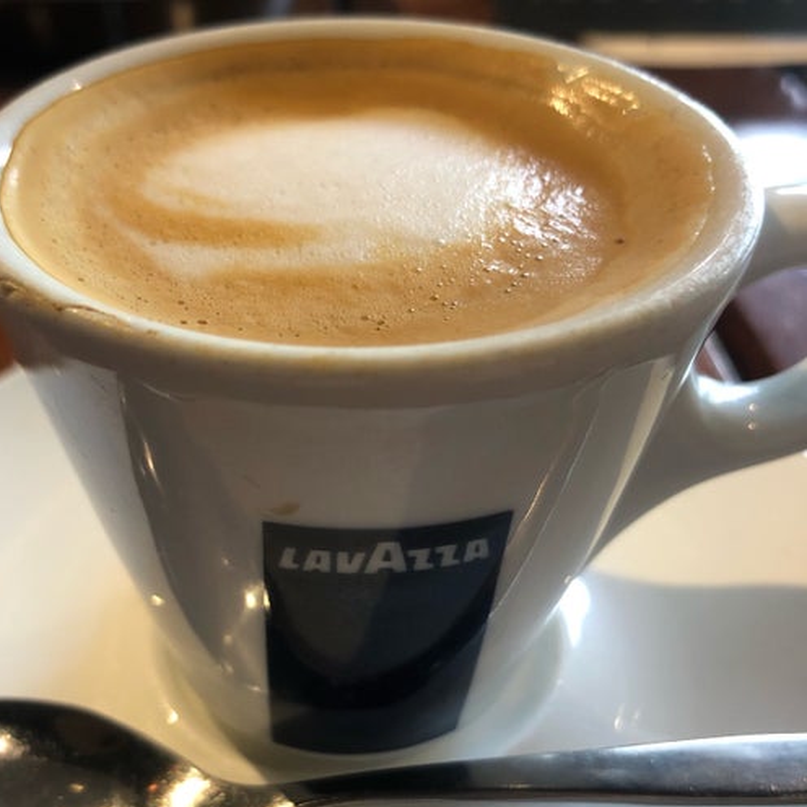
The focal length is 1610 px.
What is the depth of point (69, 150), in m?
0.16
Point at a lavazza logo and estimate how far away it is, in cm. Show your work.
Location: (384, 558)
Endpoints: (279, 562), (490, 553)
Size in pixels = √((490 - 279)² + (562 - 553)²) = 211 px
Actual size ≈ 1.8 cm
Distance from the camera = focal length × actual size / size in pixels = 1610 × 1.8 / 211 = 13.7 cm
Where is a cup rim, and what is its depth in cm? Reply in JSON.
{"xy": [388, 362], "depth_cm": 12.1}
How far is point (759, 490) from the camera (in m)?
0.18
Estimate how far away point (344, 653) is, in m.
0.15
